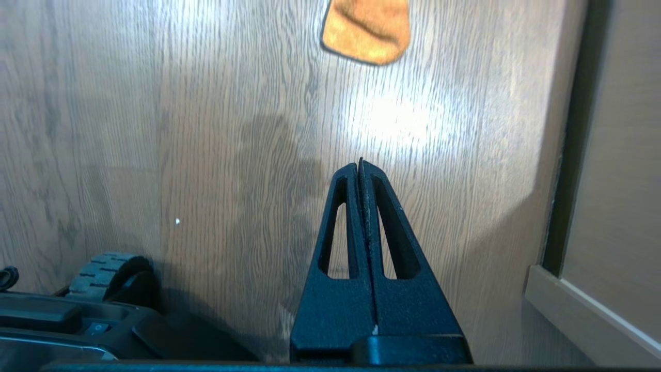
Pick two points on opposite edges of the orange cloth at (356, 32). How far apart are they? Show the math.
Physical span ≈ 12.5 cm
Opposite edges: (323, 32), (409, 32)
Span in pixels = 409 - 323 = 86 px
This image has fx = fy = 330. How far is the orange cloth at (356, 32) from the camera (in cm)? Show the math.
Depth = focal length * physical span / span in pixels = 330 * 12.5 / 86 = 48.0 cm
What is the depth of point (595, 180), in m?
0.432
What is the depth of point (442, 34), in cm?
49.1
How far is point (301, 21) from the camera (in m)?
0.492
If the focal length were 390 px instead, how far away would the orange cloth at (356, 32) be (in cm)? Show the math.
Depth = focal length * physical span / span in pixels = 390 * 12.5 / 86 = 56.7 cm
